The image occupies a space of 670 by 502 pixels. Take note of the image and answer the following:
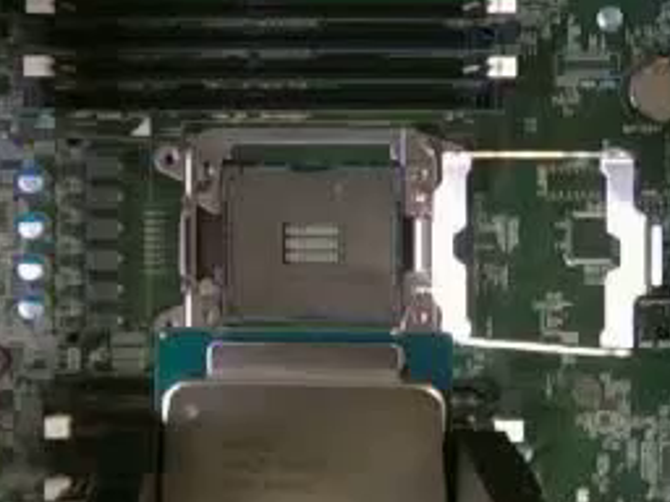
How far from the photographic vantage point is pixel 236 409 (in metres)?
0.15

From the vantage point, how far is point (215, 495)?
6.13 inches

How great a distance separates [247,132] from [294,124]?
0.051 feet

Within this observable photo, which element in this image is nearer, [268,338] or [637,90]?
[268,338]

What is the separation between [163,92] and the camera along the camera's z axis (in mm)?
334

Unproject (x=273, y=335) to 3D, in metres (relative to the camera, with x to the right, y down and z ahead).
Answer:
(-0.010, 0.013, 0.168)

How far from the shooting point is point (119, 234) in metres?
0.34

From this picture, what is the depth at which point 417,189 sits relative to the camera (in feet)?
1.11

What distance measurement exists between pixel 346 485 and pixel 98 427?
0.645 feet

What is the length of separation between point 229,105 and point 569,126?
112mm

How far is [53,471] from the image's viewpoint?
330mm

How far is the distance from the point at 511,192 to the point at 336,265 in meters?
0.06

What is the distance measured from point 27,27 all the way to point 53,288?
3.38 inches

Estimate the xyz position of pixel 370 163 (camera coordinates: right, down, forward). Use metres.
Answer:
(0.011, -0.029, 0.340)

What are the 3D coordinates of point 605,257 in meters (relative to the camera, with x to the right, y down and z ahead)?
(0.088, 0.001, 0.351)

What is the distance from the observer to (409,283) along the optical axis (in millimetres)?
341

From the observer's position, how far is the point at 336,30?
1.100ft

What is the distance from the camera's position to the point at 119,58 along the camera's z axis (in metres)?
0.33

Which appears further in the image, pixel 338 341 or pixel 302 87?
pixel 302 87

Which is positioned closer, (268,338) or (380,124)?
(268,338)

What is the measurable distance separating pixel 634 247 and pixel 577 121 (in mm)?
51
